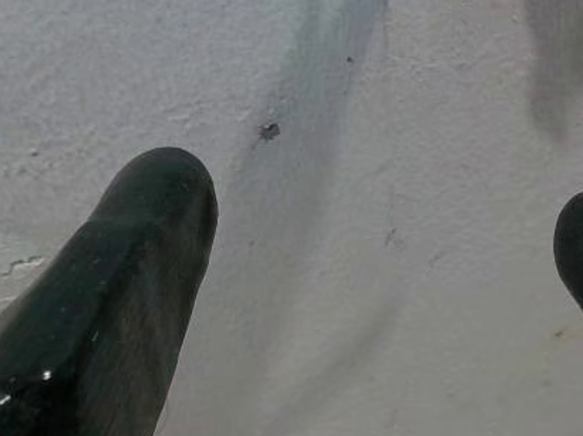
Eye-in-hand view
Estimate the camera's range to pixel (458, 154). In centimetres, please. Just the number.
24.3

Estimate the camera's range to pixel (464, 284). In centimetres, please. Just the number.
28.4

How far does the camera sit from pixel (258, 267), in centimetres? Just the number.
25.1

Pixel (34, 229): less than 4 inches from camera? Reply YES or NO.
NO.

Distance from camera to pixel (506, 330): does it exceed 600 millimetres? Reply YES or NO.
NO.

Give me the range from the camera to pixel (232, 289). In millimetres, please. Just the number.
254

